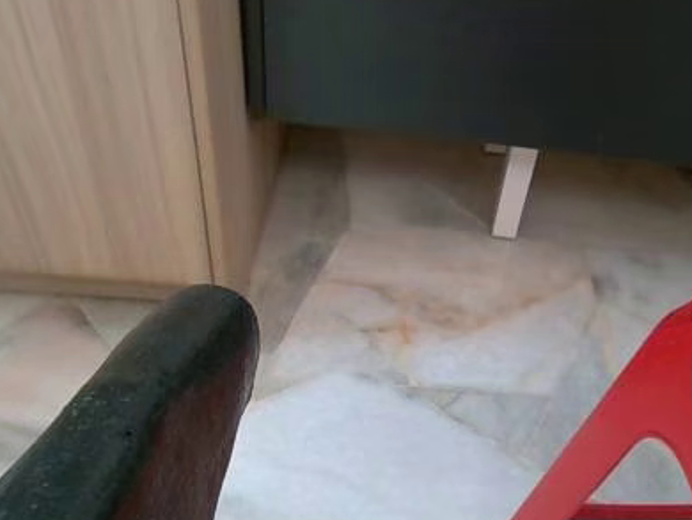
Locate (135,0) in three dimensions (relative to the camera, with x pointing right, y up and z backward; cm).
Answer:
(-17.4, 21.6, -64.5)

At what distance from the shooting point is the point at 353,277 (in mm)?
1014

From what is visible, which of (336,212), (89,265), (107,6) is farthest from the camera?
(336,212)

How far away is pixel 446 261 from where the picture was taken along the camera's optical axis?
1.052m

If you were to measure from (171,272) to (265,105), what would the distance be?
0.734ft

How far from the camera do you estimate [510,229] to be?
1085 mm

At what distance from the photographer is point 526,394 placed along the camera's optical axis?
2.844ft

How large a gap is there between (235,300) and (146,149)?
0.677 m

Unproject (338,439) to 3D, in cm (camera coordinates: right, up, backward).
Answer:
(-0.8, -20.3, -81.0)

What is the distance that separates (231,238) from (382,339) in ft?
0.758

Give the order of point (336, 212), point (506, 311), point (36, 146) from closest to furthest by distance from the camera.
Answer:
point (36, 146)
point (506, 311)
point (336, 212)

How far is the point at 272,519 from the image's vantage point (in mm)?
734

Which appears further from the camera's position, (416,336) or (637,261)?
(637,261)

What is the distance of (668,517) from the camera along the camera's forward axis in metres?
0.636

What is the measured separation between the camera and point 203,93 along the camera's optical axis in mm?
697

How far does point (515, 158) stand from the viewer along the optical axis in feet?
3.266

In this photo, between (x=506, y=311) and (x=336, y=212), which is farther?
(x=336, y=212)

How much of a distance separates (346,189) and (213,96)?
0.464m

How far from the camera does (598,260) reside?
106.4 centimetres

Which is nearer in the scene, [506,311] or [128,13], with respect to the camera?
[128,13]

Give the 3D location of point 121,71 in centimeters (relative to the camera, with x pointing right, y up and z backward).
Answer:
(-20.0, 16.8, -69.0)

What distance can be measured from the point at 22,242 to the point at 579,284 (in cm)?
71.9

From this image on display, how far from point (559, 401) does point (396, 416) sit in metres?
0.205
